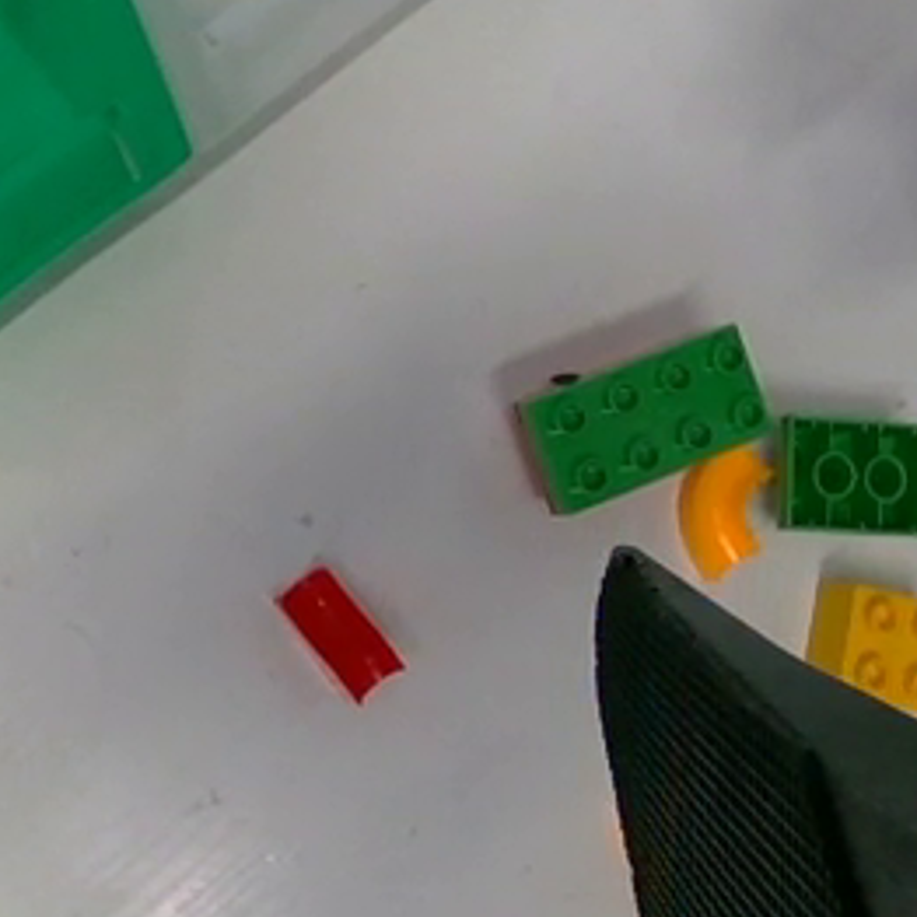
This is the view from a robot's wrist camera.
In a frame centered on the yellow square brick at pixel (x=887, y=642) with image x pointing right, is the x coordinate of the red bar positive or negative?
negative
To widen the gap between the red bar and the yellow square brick at pixel (x=887, y=642) by nudging only the yellow square brick at pixel (x=887, y=642), which side of the yellow square brick at pixel (x=887, y=642) do you touch, left or right, in the camera's view?
left
In a coordinate system for this image where y increases upward, would the long green brick at pixel (x=642, y=421) get a lower y value than the red bar?
no
